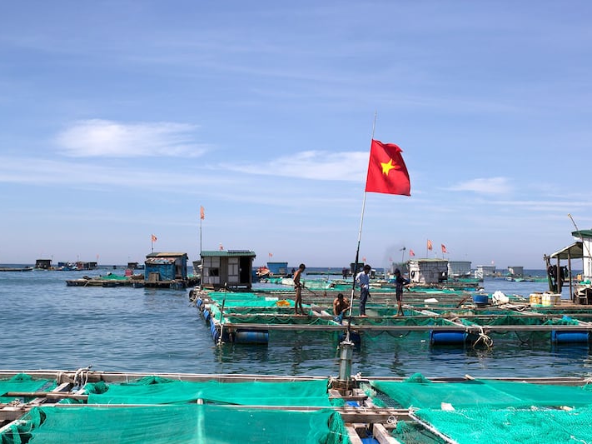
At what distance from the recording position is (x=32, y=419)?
778 cm

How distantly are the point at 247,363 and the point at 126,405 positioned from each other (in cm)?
1095

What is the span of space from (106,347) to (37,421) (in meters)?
16.5

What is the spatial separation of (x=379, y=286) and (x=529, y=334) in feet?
121

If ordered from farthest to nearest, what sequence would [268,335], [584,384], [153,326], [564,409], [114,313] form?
1. [114,313]
2. [153,326]
3. [268,335]
4. [584,384]
5. [564,409]

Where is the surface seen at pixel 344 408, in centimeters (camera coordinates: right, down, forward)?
(69, 266, 858)

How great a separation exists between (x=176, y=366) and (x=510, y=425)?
13.4 meters

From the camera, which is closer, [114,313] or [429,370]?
[429,370]

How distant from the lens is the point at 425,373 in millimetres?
17692

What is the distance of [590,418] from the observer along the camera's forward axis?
26.1 ft

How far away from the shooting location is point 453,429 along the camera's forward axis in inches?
295

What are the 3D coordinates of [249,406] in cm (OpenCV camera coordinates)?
(-67, 264, 860)

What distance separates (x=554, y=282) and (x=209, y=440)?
37.4 metres

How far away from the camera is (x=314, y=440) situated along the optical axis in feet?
23.5

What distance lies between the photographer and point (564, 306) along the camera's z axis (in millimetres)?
30636

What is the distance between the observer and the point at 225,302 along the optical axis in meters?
32.9

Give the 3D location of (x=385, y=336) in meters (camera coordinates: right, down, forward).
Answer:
(3.21, 4.14, 21.68)

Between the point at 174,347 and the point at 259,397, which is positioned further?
the point at 174,347

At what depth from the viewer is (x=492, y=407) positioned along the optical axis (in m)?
8.69

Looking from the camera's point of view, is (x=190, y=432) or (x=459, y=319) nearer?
(x=190, y=432)

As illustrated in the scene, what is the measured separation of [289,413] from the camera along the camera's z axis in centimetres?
781

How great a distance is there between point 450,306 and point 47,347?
69.8 ft

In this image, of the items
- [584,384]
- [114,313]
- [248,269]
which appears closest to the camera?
[584,384]
